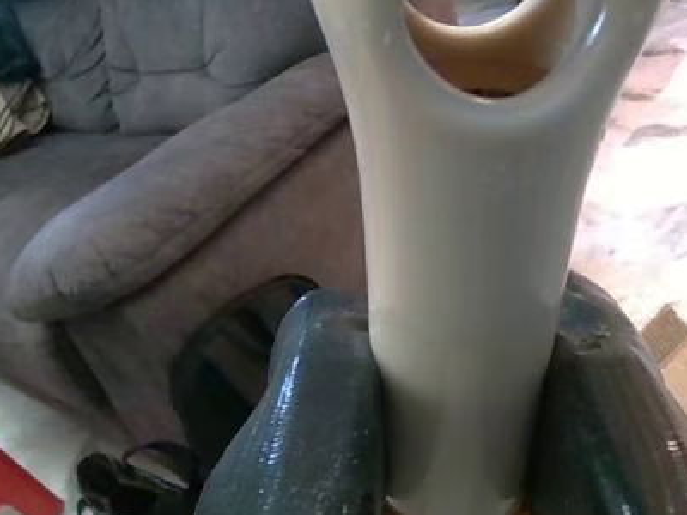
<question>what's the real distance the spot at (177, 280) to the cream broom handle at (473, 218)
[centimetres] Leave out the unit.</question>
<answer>83.0</answer>
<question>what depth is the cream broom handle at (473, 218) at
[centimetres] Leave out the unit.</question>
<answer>6.2</answer>
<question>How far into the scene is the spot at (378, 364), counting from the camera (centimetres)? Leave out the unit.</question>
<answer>7.6</answer>
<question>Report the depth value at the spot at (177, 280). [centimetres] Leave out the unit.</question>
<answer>86.4</answer>
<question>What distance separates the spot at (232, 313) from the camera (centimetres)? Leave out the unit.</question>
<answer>90.1</answer>
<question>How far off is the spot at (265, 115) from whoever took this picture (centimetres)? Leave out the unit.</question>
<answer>99.0</answer>
